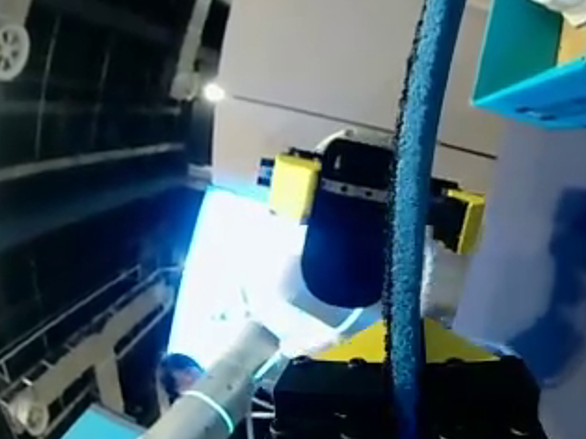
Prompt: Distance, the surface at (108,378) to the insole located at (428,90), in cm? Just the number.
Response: 627

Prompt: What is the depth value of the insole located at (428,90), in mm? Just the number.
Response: 69

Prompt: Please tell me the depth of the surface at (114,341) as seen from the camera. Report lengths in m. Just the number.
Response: 5.15

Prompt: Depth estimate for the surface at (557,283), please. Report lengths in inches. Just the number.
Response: 17

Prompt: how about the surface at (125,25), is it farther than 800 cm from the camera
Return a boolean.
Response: False

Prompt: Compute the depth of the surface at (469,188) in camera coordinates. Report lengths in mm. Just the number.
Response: 1797

